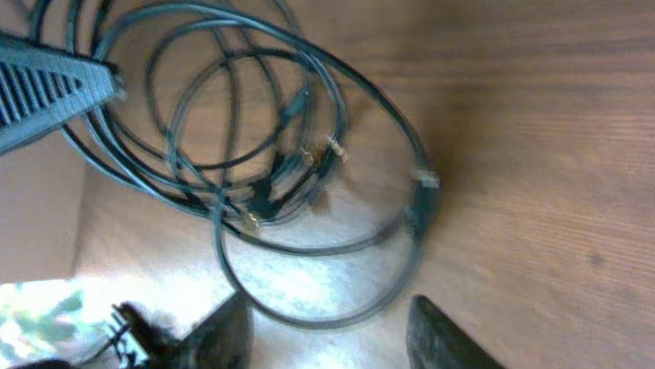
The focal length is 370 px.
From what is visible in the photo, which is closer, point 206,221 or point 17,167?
point 206,221

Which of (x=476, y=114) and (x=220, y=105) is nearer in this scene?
(x=476, y=114)

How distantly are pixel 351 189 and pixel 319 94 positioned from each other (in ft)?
0.305

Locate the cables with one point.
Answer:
(275, 190)

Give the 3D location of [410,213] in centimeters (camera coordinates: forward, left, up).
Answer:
(24.5, -5.6, -2.0)

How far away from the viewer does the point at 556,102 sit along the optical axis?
0.189m

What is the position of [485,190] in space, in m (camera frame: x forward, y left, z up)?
(0.212, -0.092, -0.003)

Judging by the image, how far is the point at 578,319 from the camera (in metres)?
0.175

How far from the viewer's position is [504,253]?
0.202 meters

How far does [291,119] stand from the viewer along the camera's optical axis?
342mm

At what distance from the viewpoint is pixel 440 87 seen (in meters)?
0.237

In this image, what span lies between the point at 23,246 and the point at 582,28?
1004mm

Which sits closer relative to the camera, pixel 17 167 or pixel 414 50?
pixel 414 50

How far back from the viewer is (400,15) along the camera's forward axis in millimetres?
264

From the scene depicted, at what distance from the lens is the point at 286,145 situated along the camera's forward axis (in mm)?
342

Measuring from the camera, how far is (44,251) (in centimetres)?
81.3

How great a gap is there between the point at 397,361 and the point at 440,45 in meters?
0.211

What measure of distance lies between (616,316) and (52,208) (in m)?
0.980
